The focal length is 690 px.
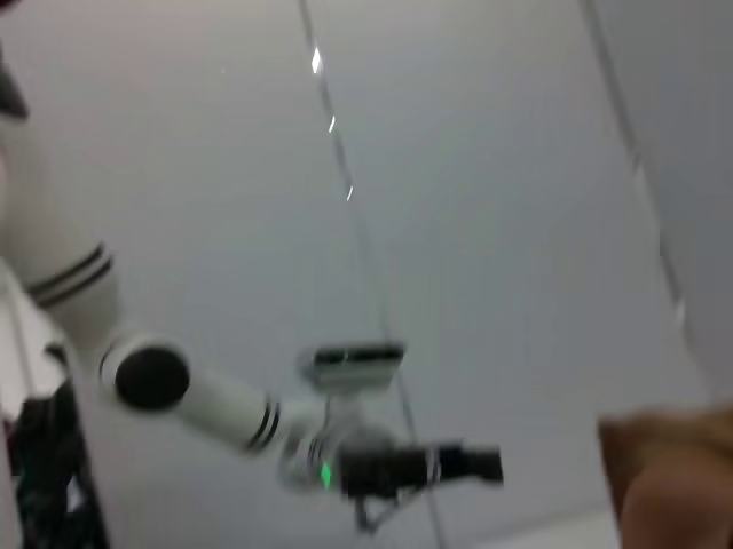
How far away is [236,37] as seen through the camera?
3.145 feet

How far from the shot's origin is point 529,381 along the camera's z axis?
3.172 feet

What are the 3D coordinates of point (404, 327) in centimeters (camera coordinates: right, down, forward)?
(4.2, 7.1, 95.0)

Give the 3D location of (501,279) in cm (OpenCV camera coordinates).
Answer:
(17.8, 0.5, 97.5)

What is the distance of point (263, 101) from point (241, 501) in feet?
1.753

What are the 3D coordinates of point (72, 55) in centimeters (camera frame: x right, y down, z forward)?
(-39.7, -29.1, 92.2)

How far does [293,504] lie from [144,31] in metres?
0.661

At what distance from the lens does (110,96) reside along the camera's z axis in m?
0.924

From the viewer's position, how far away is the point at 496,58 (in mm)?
1009

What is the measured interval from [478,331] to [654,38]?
0.442 meters

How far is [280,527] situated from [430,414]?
0.801ft

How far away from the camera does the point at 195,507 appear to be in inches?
35.01

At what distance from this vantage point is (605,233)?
1001 millimetres

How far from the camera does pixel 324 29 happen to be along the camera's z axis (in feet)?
3.209

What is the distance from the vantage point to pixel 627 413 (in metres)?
0.980

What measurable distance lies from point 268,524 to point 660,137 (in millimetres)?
721

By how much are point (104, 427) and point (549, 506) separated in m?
0.597

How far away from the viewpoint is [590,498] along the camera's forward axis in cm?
96.4
